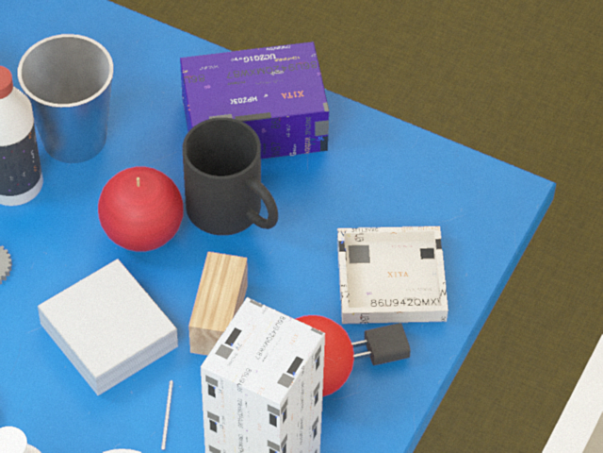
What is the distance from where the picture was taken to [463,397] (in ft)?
8.045

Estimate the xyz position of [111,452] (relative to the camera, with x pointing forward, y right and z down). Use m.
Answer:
(1.706, -0.167, 0.198)

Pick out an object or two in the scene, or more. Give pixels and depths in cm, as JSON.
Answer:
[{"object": "box", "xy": [107, 327], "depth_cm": 175.0}, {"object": "cup", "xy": [69, 82], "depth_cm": 190.0}]

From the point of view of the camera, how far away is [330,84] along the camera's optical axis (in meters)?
2.751

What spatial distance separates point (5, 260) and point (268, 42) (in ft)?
3.425

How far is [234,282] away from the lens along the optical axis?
1.765 meters

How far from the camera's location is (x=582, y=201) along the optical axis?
2.636 metres

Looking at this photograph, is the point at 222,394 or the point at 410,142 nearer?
the point at 222,394

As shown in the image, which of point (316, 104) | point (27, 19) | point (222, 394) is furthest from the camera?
point (27, 19)

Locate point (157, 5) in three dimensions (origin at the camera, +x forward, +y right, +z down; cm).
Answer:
(283.5, -21.0, -32.3)

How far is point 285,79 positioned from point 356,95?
0.864 metres

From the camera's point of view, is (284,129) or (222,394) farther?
(284,129)

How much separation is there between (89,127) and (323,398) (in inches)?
13.76

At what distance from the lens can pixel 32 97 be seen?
181.3 cm

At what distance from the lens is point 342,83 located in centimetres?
275.3

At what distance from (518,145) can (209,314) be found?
1.039 metres

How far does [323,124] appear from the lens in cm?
187.5

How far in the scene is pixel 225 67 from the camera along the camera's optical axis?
1890mm
